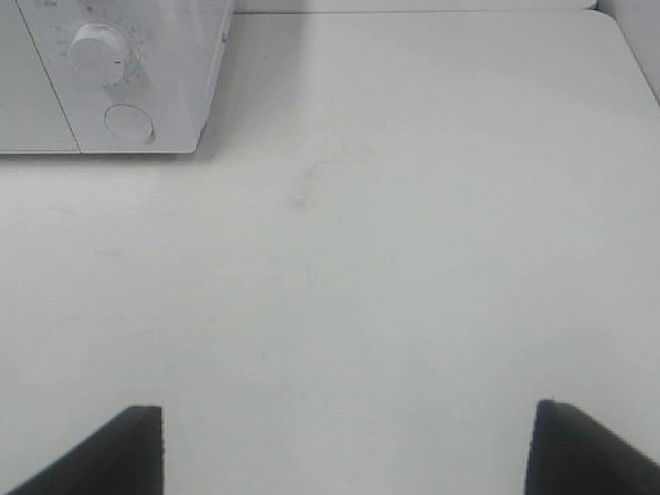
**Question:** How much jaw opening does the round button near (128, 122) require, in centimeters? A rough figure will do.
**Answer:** 3 centimeters.

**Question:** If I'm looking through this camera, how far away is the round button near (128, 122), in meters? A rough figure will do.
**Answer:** 0.47 meters.

